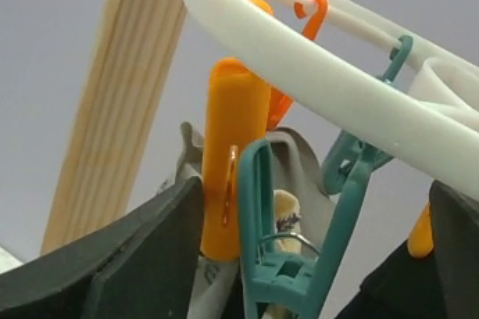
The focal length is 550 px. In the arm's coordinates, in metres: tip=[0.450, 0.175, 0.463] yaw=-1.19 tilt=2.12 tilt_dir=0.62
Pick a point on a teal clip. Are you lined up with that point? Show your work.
Teal clip: at (283, 278)
Going straight down, the gripper lands at: (294, 242)
Error right in the picture ≈ -0.001 m
Error up in the picture ≈ -0.013 m
Picture right, in the arm's axes = (cos(yaw), sin(yaw)) = (cos(-1.19), sin(-1.19)) = (0.372, -0.928)
Picture up, in the arm's axes = (-sin(yaw), cos(yaw)) = (0.928, 0.372)
Move = error right · picture right + error up · picture up = -0.001 · (0.372, -0.928) + (-0.013) · (0.928, 0.372) = (-0.012, -0.004) m
Goal = tip + move = (0.450, 0.175) + (-0.012, -0.004) = (0.438, 0.171) m
Length of the move = √((-0.012)² + (-0.004)²) = 0.013 m
Lined up (within 0.02 m)? 0.013 < 0.02, so yes
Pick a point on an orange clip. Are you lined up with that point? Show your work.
Orange clip: at (236, 110)
Going straight down, the gripper lands at: (294, 242)
Error right in the picture ≈ -0.028 m
Error up in the picture ≈ 0.000 m
Picture right, in the arm's axes = (cos(yaw), sin(yaw)) = (cos(-1.19), sin(-1.19)) = (0.372, -0.928)
Picture up, in the arm's axes = (-sin(yaw), cos(yaw)) = (0.928, 0.372)
Move = error right · picture right + error up · picture up = -0.028 · (0.372, -0.928) + 0.000 · (0.928, 0.372) = (-0.010, 0.026) m
Goal = tip + move = (0.450, 0.175) + (-0.010, 0.026) = (0.440, 0.201) m
Length of the move = √((-0.010)² + 0.026²) = 0.028 m
Lined up (within 0.02 m)? 0.028 ≥ 0.02, so no
